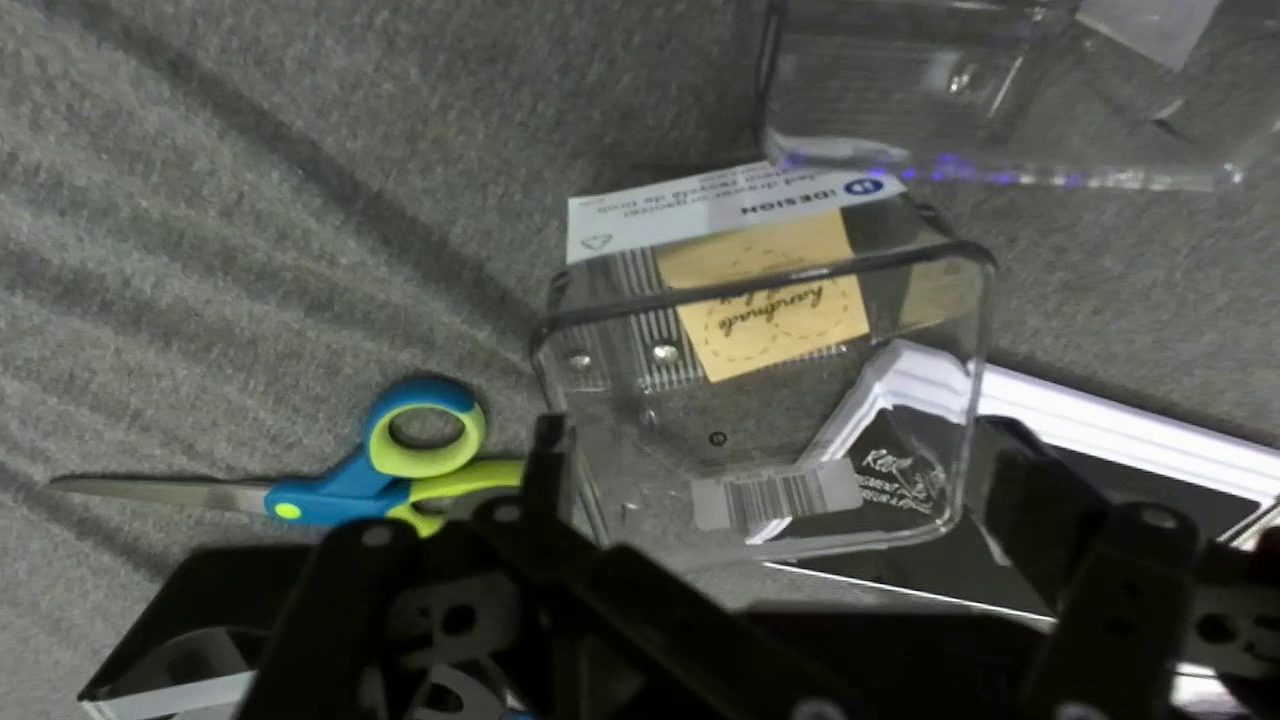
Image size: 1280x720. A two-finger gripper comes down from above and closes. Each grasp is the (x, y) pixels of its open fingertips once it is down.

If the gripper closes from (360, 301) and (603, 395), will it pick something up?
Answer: No

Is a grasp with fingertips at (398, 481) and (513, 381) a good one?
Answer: No

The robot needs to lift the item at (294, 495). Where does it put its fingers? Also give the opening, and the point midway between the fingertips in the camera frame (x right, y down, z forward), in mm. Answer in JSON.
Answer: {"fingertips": [[336, 418], [514, 492]], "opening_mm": 76, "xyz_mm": [-82, 37, 288]}

